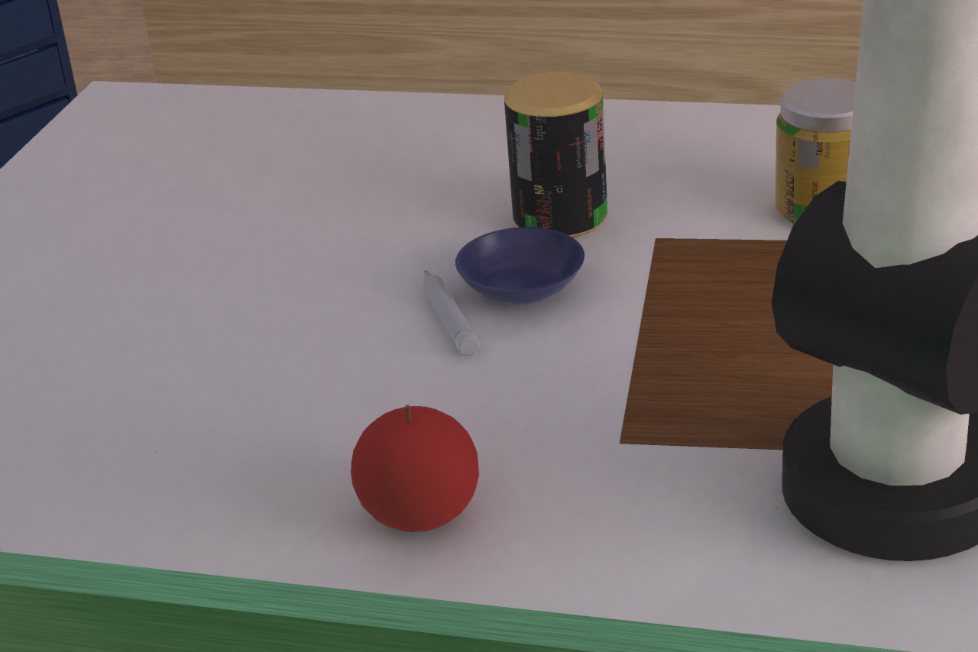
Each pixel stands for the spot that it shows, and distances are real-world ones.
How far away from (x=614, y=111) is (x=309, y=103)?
281 millimetres

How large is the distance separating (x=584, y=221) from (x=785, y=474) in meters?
0.359

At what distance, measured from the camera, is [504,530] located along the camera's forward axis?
1022 mm

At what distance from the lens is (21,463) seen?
3.669ft

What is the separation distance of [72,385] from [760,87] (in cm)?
76.7

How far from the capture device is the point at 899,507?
958 mm

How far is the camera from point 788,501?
3.322 ft

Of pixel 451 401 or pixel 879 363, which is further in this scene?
pixel 451 401

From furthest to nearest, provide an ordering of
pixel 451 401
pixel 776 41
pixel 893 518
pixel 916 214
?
pixel 776 41
pixel 451 401
pixel 893 518
pixel 916 214

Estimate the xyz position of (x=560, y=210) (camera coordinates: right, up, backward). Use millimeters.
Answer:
(54, 88, -1302)

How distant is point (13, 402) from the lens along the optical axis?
118.0 cm

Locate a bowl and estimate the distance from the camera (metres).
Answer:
(519, 264), 1.281 metres

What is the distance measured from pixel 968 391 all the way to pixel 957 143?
138mm

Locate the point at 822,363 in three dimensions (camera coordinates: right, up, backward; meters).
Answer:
(0.222, -0.025, -1.148)

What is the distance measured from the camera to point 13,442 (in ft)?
3.738

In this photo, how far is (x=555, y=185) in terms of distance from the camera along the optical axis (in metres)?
1.292

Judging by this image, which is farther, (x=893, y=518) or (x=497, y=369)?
(x=497, y=369)

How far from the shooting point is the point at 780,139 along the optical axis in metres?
1.286
